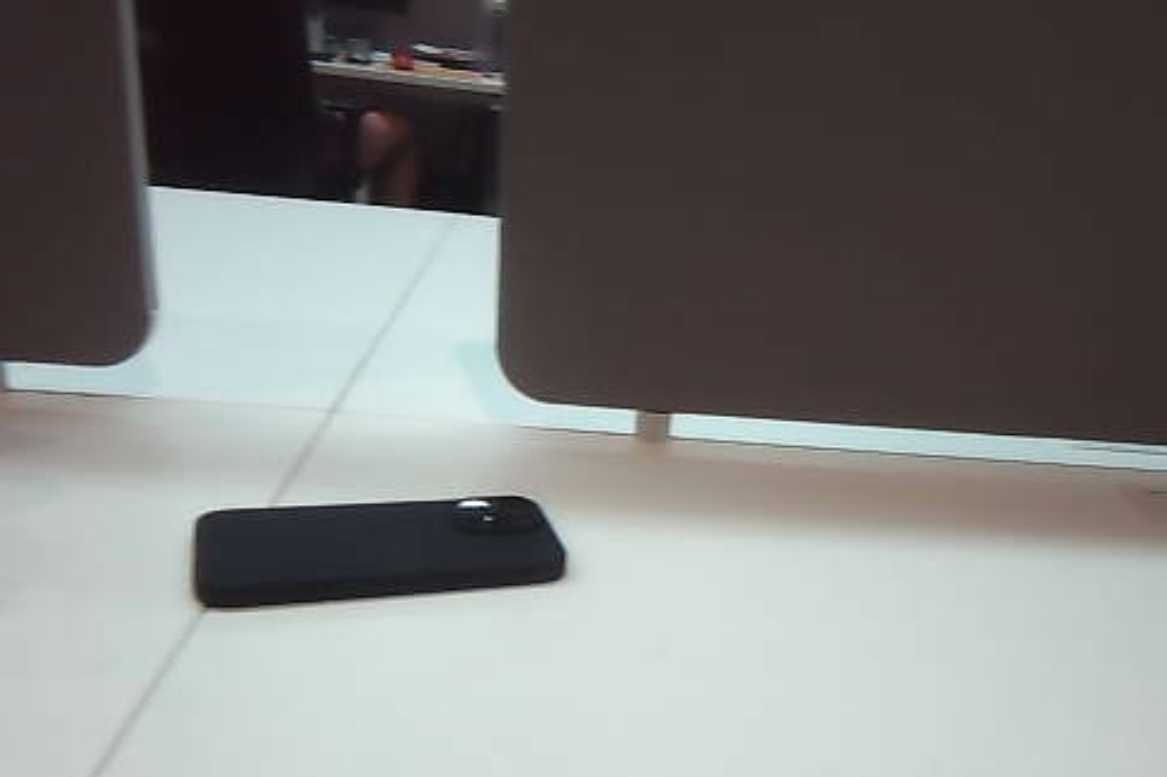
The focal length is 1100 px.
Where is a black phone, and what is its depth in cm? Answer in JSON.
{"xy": [267, 555], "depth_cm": 49.0}
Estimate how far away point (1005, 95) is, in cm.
62.5
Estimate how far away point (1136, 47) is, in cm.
62.0
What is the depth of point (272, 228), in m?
1.157
